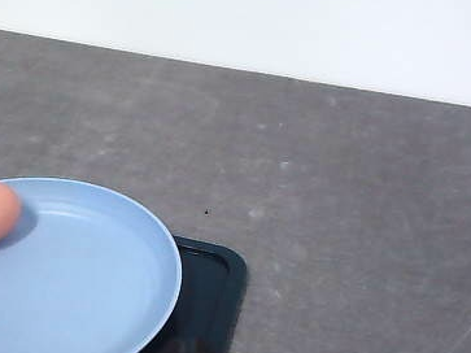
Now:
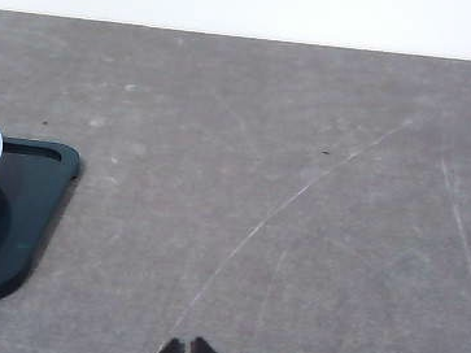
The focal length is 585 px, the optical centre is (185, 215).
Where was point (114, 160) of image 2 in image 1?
[277, 266]
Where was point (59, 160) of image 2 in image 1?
[226, 269]
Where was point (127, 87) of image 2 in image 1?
[283, 165]
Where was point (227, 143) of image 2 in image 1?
[391, 249]
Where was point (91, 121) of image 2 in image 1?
[250, 211]
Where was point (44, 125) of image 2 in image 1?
[206, 215]
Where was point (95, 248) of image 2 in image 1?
out of view
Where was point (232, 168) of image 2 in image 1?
[399, 285]
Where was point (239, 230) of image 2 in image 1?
out of view
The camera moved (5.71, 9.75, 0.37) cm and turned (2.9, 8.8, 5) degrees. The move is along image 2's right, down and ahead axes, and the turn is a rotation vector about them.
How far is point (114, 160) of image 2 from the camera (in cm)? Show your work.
Same point in image 1: (277, 266)
Lens distortion: small
With the camera's turn undone = (277, 266) rotated by (-2.9, -8.8, -5) degrees = (192, 291)
Disparity in y = 291 - 160 = 131 px
Pixels from centre = 291 - 215 = 76 px
Depth = (focal length * move down - pixels from centre * move ahead) / disparity = (585 * 9.75 - 76 * 0.37) / 131 = (5703.75 - 28.12) / 131 = 5675.63 / 131 = 43.3 cm
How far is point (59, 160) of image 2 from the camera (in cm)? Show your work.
Same point in image 1: (226, 269)
Lens distortion: small
With the camera's turn undone = (226, 269) rotated by (-2.9, -8.8, -5) degrees = (142, 299)
Disparity in y = 299 - 160 = 139 px
Pixels from centre = 299 - 215 = 84 px
Depth = (focal length * move down - pixels from centre * move ahead) / disparity = (585 * 9.75 - 84 * 0.37) / 139 = (5703.75 - 31.08) / 139 = 5672.67 / 139 = 40.8 cm
